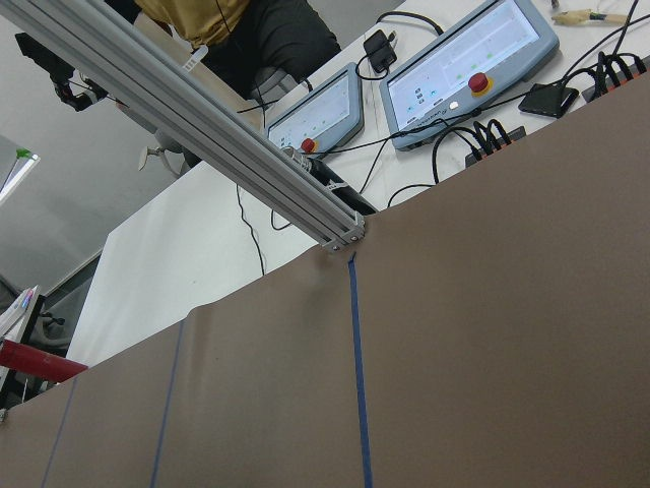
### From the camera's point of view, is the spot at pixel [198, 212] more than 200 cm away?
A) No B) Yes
A

